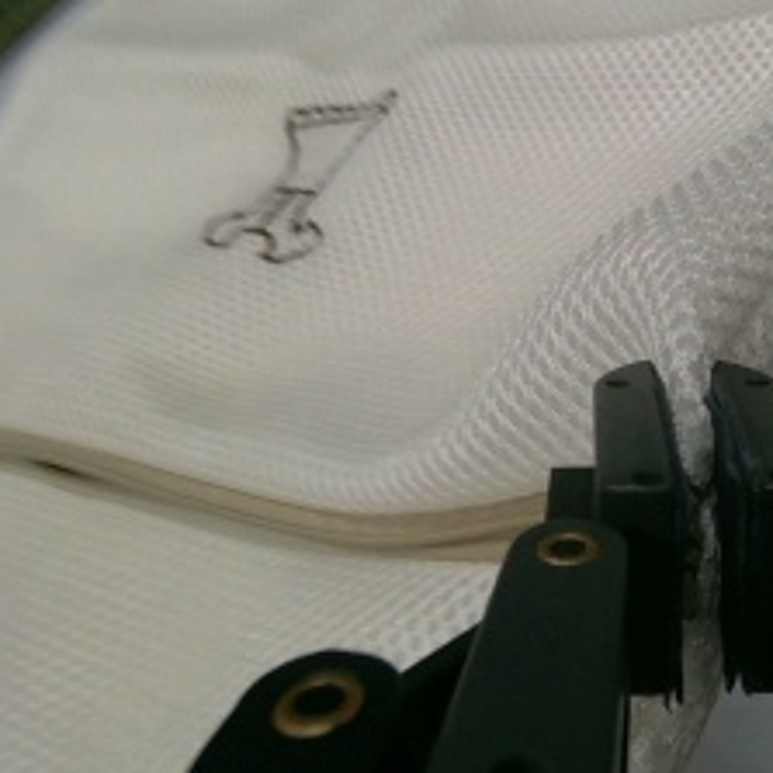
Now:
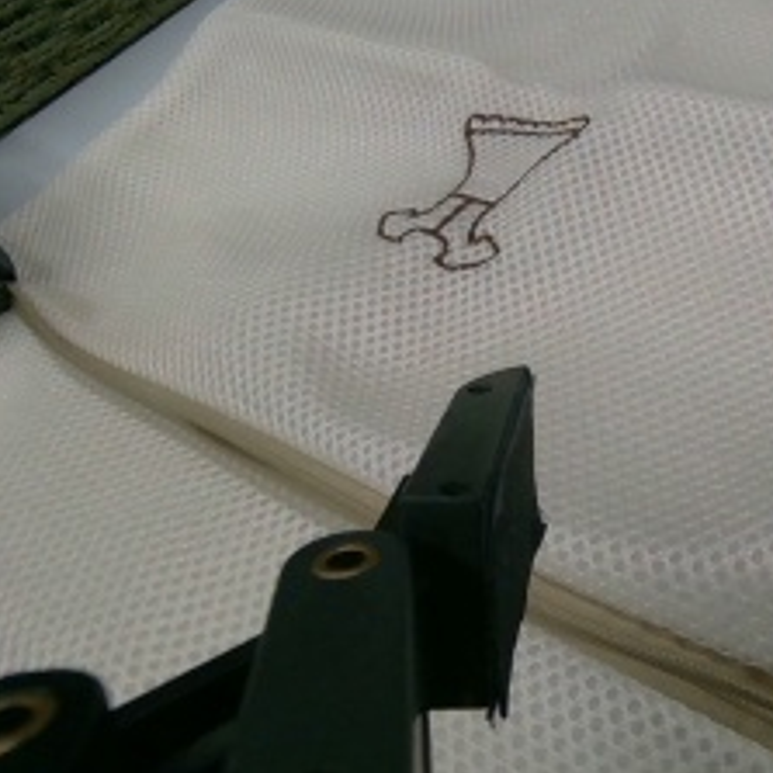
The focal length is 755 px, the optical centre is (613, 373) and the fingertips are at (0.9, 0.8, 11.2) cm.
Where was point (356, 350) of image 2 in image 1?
[194, 358]
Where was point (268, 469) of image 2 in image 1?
[120, 489]
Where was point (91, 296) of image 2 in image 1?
out of view
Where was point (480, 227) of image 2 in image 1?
[304, 216]
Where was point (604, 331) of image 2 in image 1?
[426, 291]
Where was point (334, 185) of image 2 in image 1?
[163, 202]
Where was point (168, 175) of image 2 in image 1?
[4, 222]
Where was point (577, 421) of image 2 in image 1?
[402, 379]
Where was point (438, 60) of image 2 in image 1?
[254, 63]
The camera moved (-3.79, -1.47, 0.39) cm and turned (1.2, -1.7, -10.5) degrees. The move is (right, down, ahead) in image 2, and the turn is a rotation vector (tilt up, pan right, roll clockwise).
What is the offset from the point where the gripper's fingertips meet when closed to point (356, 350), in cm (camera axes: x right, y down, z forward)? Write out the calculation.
Match in image 1: (194, 358)
Lens distortion: small
Without the rotation = (194, 358) rotated by (-1.2, 1.7, 10.5) degrees = (231, 301)
Shift in x = 231 - 356 = -125 px
Pixels from centre = 231 - 613 = -382 px
Depth = (focal length * move right - pixels from centre * move ahead) / shift = (755 * (-3.79) - (-382) * 0.39) / (-125) = (-2861.45 - (-148.98)) / (-125) = -2712.47 / (-125) = 21.7 cm
Right of the camera = (x - centre x) * depth / focal length = (356 - 613) * 21.7 / 755 = -7.4 cm
Down from the camera = (y - centre y) * depth / focal length = (350 - 373) * 21.7 / 755 = -0.7 cm
Offset = (right, down, depth) - fingertips = (-7.4, -0.7, 21.7) - (0.9, 0.8, 11.2) = (-8.3, -1.5, 10.5) cm
Between the fingers? no
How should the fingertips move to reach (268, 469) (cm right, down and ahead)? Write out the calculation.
Match in image 1: (120, 489)
Lens distortion: small
Without the rotation = (120, 489) rotated by (-1.2, 1.7, 10.5) degrees = (136, 414)
Shift in x = 136 - 268 = -132 px
Pixels from centre = 136 - 613 = -477 px
Depth = (focal length * move right - pixels from centre * move ahead) / shift = (755 * (-3.79) - (-477) * 0.39) / (-132) = (-2861.45 - (-186.03)) / (-132) = -2675.42 / (-132) = 20.3 cm
Right of the camera = (x - centre x) * depth / focal length = (268 - 613) * 20.3 / 755 = -9.3 cm
Down from the camera = (y - centre y) * depth / focal length = (469 - 373) * 20.3 / 755 = 2.6 cm
Offset = (right, down, depth) - fingertips = (-9.3, 2.6, 20.3) - (0.9, 0.8, 11.2) = (-10.2, 1.8, 9.1) cm
Between the fingers? no
